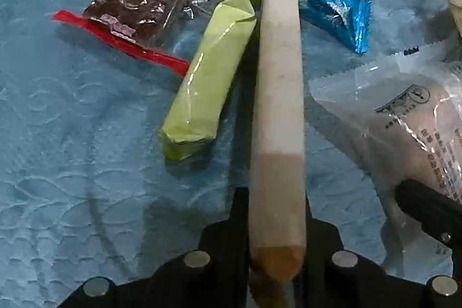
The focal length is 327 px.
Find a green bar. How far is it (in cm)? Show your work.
Location: (210, 69)
Endpoints: (189, 66), (232, 85)
Size in the image = √((232 − 189)² + (85 − 66)²) = 47 px
Actual size ≈ 1.8 cm
Distance from the camera = focal length × actual size ÷ size in the image = 327 × 1.8 ÷ 47 = 12.5 cm
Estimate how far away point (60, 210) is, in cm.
12.9
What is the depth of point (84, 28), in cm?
14.5
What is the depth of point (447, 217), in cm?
11.3
